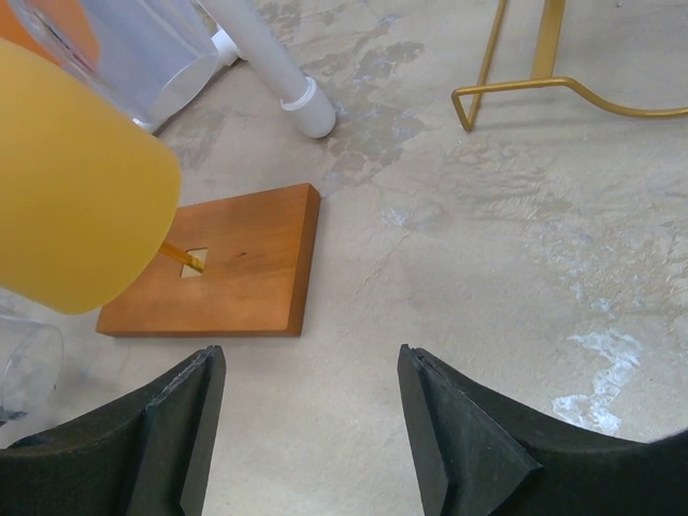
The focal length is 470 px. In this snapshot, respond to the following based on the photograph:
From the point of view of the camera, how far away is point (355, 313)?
32.6 cm

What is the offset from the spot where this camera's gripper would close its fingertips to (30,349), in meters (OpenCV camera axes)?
(-0.145, 0.017, 0.073)

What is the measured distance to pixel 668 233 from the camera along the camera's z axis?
0.855 ft

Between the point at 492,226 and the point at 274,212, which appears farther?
the point at 274,212

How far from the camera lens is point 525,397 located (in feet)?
0.846

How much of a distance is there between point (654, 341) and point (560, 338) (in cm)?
4.3

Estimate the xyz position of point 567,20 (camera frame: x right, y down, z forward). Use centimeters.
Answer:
(16.1, -17.2, 34.7)

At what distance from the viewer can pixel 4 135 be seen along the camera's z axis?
5.16 inches

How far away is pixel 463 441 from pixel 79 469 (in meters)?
0.067

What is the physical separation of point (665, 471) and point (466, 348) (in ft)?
0.800

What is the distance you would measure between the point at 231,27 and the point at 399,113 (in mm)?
146

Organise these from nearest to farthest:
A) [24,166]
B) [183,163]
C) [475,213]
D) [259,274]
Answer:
[24,166] → [475,213] → [259,274] → [183,163]

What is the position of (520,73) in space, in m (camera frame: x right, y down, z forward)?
(0.128, -0.134, 0.346)

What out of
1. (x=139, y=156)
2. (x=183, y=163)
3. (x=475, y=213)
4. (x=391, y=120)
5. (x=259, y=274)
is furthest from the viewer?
(x=183, y=163)

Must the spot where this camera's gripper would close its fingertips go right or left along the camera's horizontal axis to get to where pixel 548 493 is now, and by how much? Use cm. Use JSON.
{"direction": "right", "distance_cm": 3.6}

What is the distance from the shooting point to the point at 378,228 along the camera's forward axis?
34.6 centimetres

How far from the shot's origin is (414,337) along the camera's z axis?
0.982 feet

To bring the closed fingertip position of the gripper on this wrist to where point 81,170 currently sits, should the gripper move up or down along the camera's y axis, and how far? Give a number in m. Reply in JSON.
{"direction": "up", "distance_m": 0.057}

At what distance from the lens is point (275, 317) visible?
32.8cm

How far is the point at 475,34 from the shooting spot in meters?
0.381

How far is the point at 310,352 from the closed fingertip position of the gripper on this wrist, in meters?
0.185

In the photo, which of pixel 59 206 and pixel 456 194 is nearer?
pixel 59 206

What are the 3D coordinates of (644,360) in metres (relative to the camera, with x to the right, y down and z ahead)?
(0.151, 0.052, 0.241)

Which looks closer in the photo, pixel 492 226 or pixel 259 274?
pixel 492 226

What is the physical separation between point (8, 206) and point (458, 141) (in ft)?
0.946

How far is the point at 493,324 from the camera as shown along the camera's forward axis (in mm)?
282

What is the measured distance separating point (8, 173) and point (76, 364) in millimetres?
367
